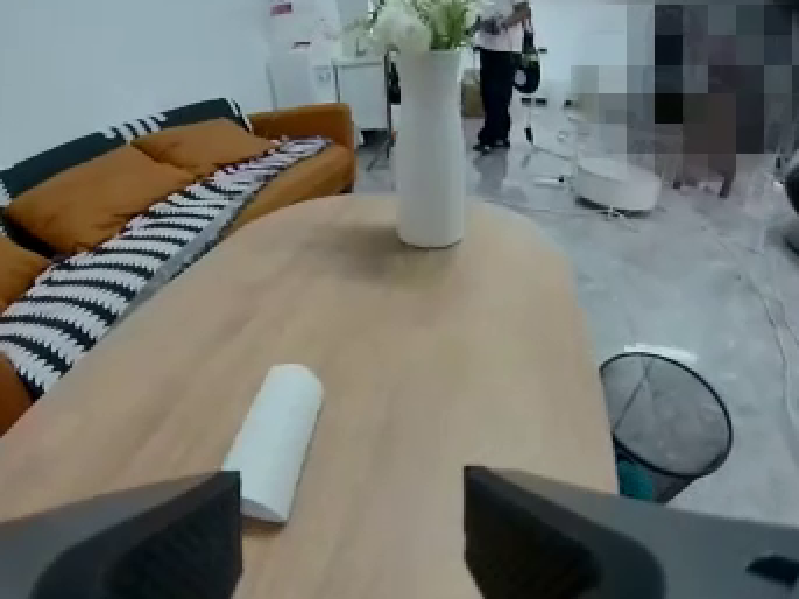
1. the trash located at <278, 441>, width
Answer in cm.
4.5 centimeters wide.
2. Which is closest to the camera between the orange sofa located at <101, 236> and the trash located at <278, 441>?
That's the trash.
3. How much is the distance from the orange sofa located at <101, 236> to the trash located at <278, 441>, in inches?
My estimate is 35.0 inches.
